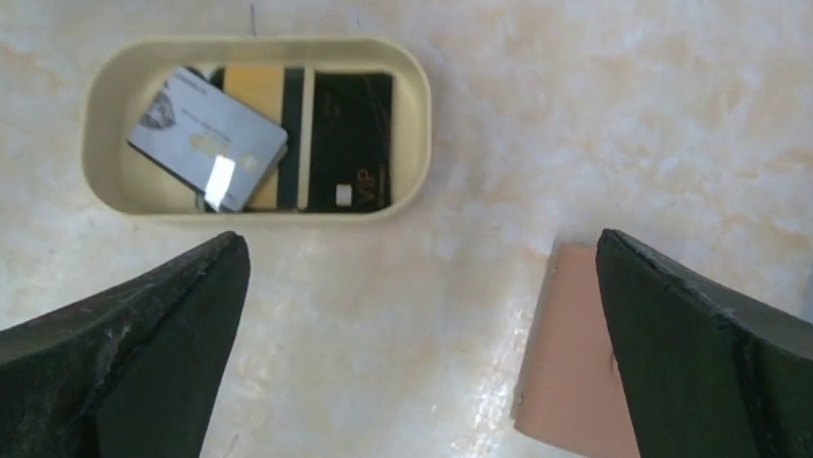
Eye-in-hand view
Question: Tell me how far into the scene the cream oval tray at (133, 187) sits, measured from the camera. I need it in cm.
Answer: 34.7 centimeters

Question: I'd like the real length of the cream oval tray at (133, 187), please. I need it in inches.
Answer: 7.8 inches

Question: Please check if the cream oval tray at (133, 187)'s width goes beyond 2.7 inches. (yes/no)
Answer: yes

